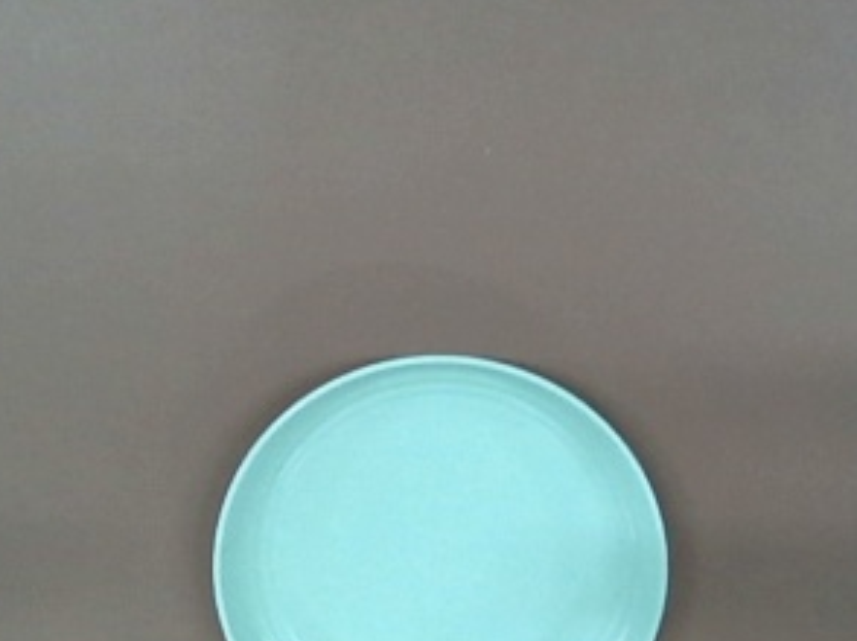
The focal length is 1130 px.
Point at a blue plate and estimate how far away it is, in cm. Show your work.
Location: (441, 531)
Opposite edges: (214, 568), (666, 568)
Size in pixels = 666 - 214 = 452 px
Real size ≈ 19.8 cm
Depth = focal length · real size / size in pixels = 1130 · 19.8 / 452 = 49.5 cm
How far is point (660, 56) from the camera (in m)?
0.471
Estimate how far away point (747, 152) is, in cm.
47.9
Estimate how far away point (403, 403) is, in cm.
49.6
